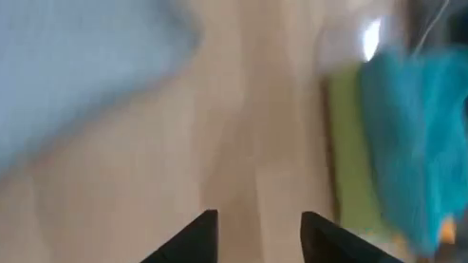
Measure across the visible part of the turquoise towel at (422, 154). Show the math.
Physical span ≈ 16.3 cm
Edge pixels: (422, 55), (422, 253)
Apparent span = 253 - 55 = 198 px
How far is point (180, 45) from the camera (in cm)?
19.8
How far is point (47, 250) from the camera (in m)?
0.160
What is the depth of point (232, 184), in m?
0.225
